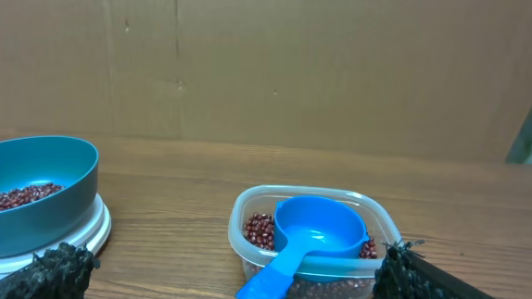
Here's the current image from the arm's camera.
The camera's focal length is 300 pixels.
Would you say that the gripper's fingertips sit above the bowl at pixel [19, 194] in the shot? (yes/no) No.
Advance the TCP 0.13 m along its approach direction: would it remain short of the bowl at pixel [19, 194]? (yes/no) Yes.
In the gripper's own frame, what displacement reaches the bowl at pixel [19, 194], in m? 0.251 m to the left; 0.116 m down; 0.216 m forward.
